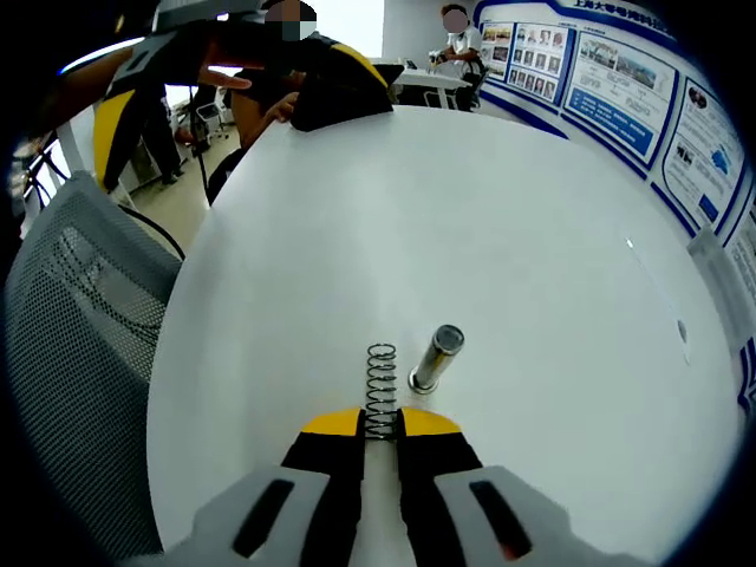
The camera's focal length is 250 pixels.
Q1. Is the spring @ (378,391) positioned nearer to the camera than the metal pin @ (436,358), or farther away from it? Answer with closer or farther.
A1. Farther.

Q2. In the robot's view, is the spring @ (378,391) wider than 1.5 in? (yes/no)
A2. No.

